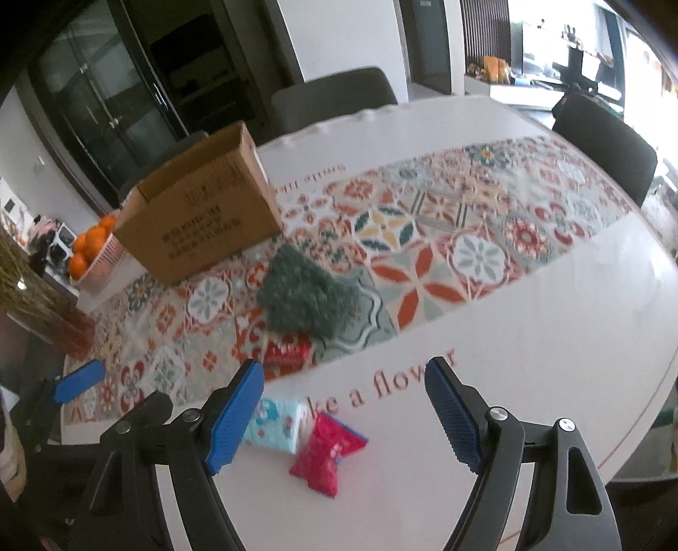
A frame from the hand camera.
Q1. Estimate depth: the light blue tissue pack seen at column 278, row 426. Give it in centimeters. No need to be exact. Answer in JSON.
A1. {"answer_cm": 22}

Q2. Which is more close to camera, pixel column 194, row 106 or the red-pink pouch seen at column 329, row 452? Answer in JSON.
A2. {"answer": "red-pink pouch seen at column 329, row 452"}

Q3. Who is nearer to the camera, the red packet seen at column 286, row 354 or pixel column 350, row 237? Answer in JSON.
A3. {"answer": "red packet seen at column 286, row 354"}

